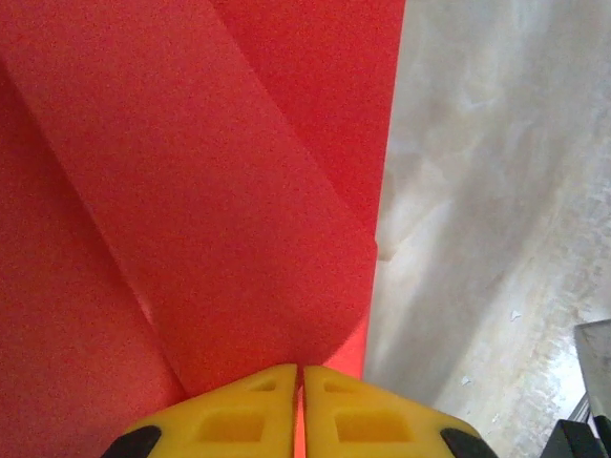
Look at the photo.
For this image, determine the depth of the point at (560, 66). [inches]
6.7 in

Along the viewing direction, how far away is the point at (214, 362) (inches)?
3.0 in

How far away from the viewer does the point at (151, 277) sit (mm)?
64 mm

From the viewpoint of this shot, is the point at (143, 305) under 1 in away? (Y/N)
N

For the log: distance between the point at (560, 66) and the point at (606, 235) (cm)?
24.5 cm

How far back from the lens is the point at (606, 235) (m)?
0.351 m

